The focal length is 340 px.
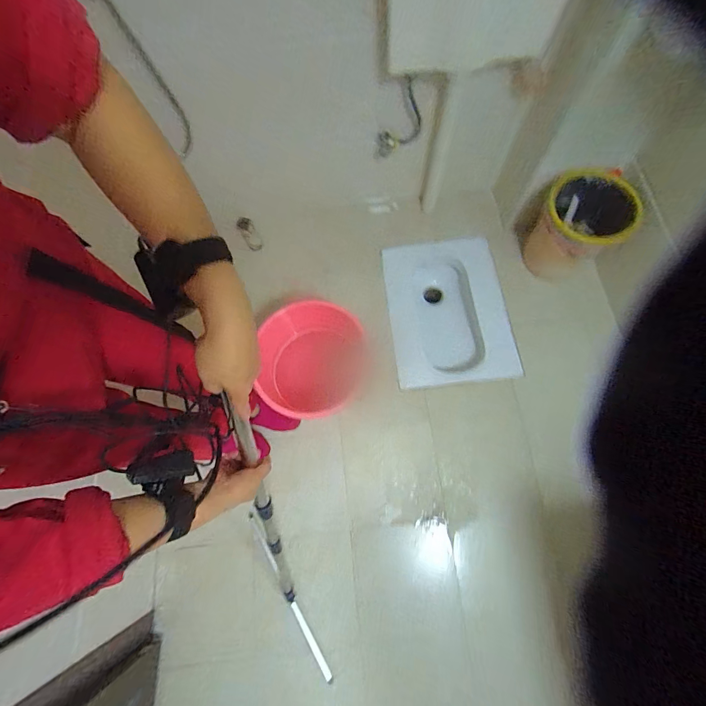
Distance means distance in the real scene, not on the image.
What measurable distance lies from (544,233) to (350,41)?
853 mm

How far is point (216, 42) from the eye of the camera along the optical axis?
3.210 feet

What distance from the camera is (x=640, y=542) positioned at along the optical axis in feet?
2.98

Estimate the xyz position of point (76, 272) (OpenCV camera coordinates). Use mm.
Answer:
(-348, -101, 430)

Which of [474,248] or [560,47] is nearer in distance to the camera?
[560,47]

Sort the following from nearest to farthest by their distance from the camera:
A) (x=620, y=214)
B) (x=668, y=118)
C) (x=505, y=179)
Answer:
(x=668, y=118) → (x=620, y=214) → (x=505, y=179)

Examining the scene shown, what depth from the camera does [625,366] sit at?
42.87 inches

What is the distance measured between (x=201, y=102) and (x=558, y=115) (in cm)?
111.5

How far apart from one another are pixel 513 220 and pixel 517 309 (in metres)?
0.33

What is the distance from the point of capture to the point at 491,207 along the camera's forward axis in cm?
131.5

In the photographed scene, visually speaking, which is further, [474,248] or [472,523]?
[474,248]

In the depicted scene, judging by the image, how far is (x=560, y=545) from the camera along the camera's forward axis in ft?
3.20

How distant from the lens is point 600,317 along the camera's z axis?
1.15 metres

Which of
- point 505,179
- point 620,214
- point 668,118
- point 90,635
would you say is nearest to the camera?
point 90,635

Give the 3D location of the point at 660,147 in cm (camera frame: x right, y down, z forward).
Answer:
(81.5, -54.5, 90.6)

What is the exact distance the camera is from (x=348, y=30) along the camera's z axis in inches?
33.23

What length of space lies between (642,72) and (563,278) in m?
0.57

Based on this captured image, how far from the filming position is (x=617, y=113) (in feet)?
2.94

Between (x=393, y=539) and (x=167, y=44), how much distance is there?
1.60 metres

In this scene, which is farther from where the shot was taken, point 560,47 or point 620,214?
point 620,214

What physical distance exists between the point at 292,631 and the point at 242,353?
996 mm

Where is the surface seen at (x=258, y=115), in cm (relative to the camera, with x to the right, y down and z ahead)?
(-31.8, -79.6, 114.7)

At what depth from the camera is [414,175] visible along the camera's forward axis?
4.098 ft
